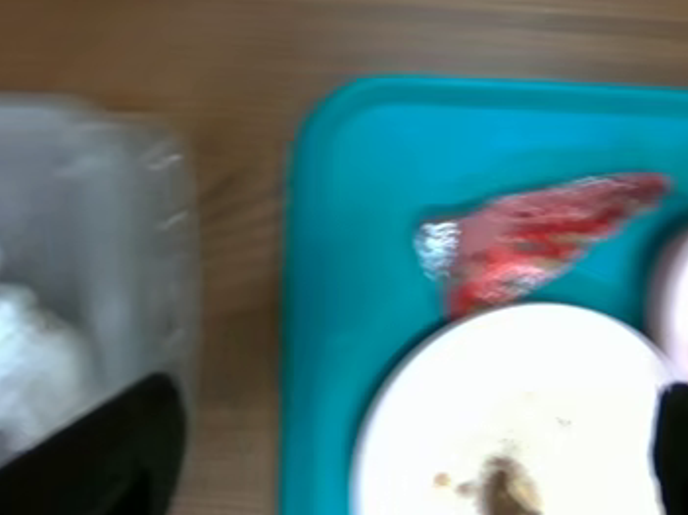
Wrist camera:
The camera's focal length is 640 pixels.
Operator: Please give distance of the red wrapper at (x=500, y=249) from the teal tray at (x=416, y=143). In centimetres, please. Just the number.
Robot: 7.2
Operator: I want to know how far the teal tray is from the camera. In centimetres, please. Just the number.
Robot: 33.8
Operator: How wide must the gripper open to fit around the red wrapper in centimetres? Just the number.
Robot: 4.4
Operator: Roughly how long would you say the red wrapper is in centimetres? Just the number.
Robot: 13.1
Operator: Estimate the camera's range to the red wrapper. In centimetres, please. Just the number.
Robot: 33.7
